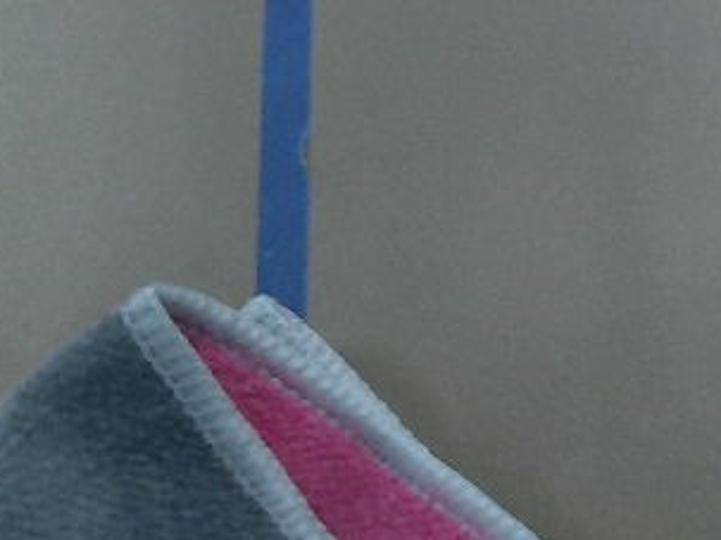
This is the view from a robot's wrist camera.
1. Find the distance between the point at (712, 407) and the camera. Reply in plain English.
It's about 17.1 centimetres away.
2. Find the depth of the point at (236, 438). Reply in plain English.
About 17.4 centimetres.
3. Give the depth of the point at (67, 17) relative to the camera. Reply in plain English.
Looks like 24.3 centimetres.
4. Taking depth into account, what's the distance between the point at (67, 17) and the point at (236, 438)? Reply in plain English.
I'd say 11.2 centimetres.
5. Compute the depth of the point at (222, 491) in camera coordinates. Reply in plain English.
Looks like 17.4 centimetres.
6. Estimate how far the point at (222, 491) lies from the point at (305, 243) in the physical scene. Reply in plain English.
Looks like 5.3 centimetres.
